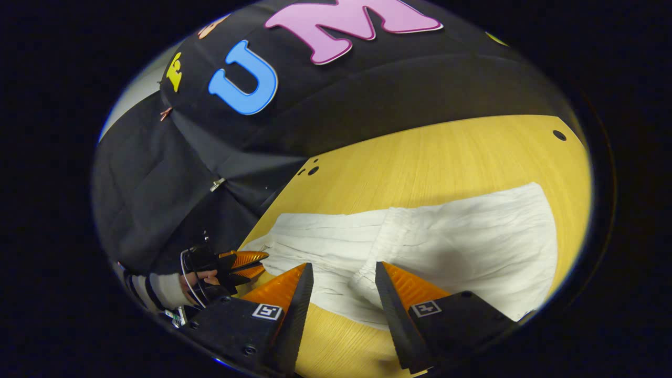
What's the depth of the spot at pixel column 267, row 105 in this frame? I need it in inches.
21 in
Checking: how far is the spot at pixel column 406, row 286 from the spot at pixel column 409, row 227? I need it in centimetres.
13 cm
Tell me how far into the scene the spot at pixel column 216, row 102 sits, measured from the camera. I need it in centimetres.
50 cm
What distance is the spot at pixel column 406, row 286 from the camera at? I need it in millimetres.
100 mm
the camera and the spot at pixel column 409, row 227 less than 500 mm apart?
Yes
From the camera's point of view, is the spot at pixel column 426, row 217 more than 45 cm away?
No
